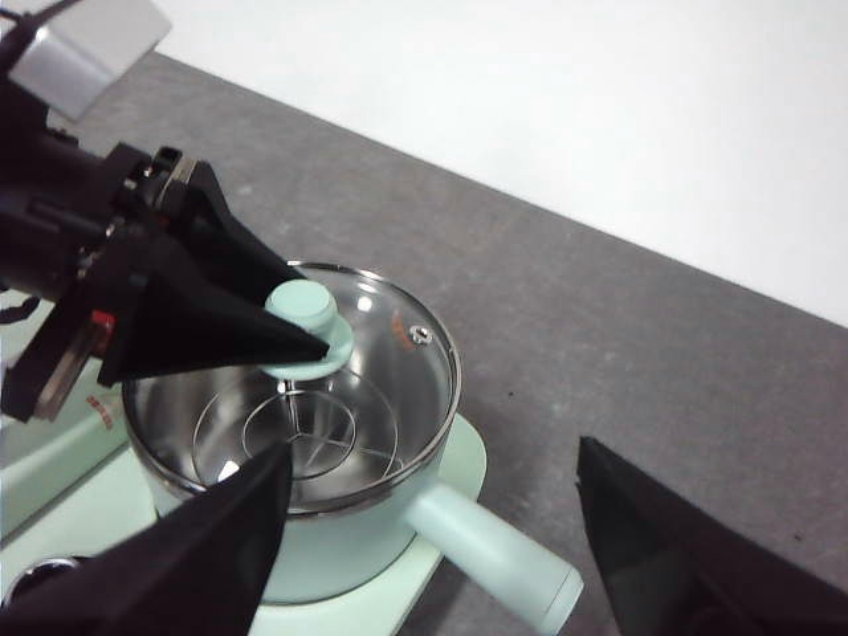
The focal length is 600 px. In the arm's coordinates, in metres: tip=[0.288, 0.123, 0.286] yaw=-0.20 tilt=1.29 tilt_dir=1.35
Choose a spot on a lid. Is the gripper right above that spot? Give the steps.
Lid: at (361, 424)
Going straight down, the gripper lands: below the image
Offset right in the image ≈ -0.028 m
Offset up in the image ≈ 0.143 m
Image right, in the arm's axes = (cos(yaw), sin(yaw)) = (cos(-0.20), sin(-0.20)) = (0.980, -0.199)
Image up, in the arm's axes = (-sin(yaw), cos(yaw)) = (0.199, 0.980)
Move = offset right × image right + offset up × image up = -0.028 × (0.980, -0.199) + 0.143 × (0.199, 0.980) = (0.001, 0.146) m
Target = tip + move = (0.288, 0.123) + (0.001, 0.146) = (0.289, 0.269) m
Length of the move = √(0.001² + 0.146²) = 0.146 m
Lined up (within 0.02 m)? 0.146 ≥ 0.02, so no
